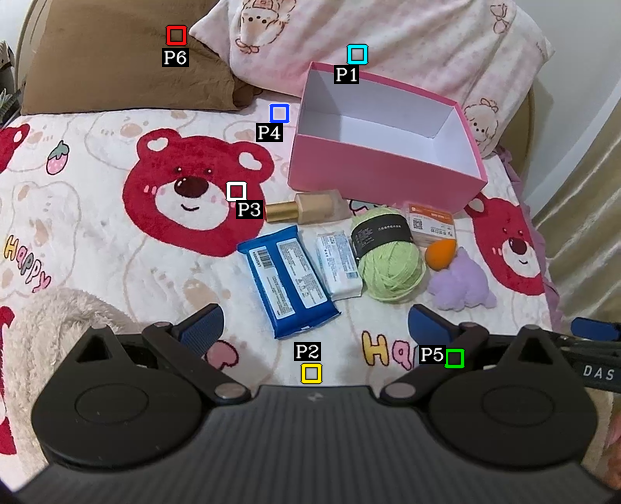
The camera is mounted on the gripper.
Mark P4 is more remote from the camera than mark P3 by 8 cm.
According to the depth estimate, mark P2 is 32 cm from the camera.
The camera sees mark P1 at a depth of 44 cm.
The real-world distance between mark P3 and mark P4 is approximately 19 cm.
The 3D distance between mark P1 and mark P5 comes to 53 cm.
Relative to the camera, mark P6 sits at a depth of 42 cm.
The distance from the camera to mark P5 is 7 cm.
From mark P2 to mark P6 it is 66 cm.
